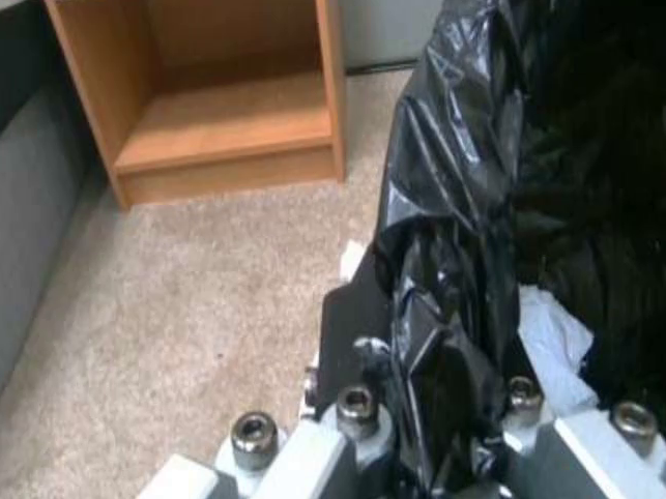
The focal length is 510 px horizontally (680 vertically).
Operator: What distance separates the spot at pixel (123, 255) from the camera?
Robot: about 79.5 centimeters
Operator: Camera distance of the spot at pixel (33, 196)?
Robot: about 74.1 centimeters
Operator: Checking: how far is the spot at pixel (244, 188) from my camera right now?
Robot: about 86.4 centimeters
Operator: Depth reading at the spot at pixel (22, 62)?
Robot: about 72.9 centimeters
